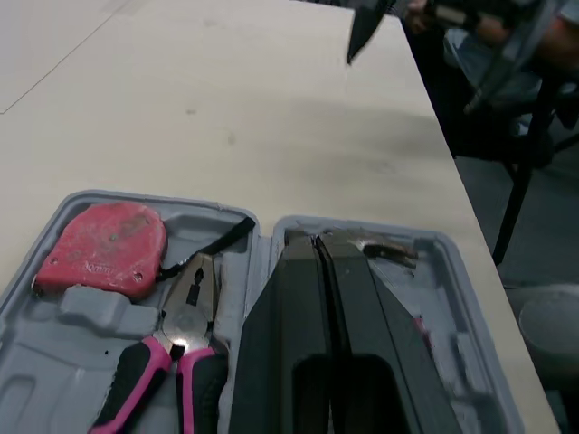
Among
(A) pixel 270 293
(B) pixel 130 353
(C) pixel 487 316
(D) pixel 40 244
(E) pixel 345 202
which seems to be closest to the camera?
(A) pixel 270 293

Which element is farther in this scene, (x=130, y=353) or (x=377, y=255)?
(x=377, y=255)

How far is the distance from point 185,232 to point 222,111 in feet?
0.558

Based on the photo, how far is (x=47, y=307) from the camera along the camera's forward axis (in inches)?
7.09

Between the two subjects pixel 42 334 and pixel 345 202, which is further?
pixel 345 202

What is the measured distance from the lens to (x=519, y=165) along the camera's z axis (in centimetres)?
84.6

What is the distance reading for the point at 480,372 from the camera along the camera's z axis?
0.181m

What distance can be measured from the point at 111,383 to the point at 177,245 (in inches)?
3.37

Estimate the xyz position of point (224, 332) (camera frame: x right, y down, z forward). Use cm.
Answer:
(-3.1, 5.7, 17.5)

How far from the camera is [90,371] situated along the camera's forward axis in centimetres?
16.8

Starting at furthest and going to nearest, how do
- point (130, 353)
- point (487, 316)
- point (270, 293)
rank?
point (487, 316) > point (130, 353) > point (270, 293)

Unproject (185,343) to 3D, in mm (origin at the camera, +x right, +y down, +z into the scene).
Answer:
(-48, 61, 170)

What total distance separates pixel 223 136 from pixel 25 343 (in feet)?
0.708

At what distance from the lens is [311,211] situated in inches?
10.81

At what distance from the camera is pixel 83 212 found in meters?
0.205

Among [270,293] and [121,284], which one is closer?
[270,293]

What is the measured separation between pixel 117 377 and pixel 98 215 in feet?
0.313

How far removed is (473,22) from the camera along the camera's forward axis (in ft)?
0.783

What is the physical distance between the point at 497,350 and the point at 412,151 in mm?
193

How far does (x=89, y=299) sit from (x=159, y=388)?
5.7 centimetres

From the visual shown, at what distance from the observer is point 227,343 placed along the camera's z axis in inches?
6.85

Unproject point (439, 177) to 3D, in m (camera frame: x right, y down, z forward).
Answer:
(0.138, -0.036, 0.319)

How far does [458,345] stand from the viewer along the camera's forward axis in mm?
193
